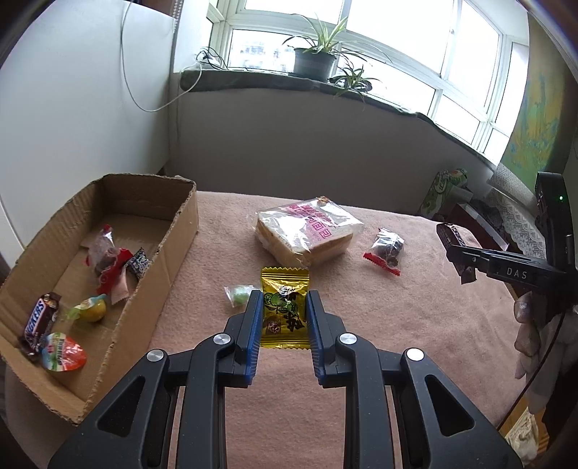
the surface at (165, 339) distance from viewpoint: 6.2 inches
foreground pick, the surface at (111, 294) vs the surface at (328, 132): The surface at (111, 294)
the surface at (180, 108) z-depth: 22.6 inches
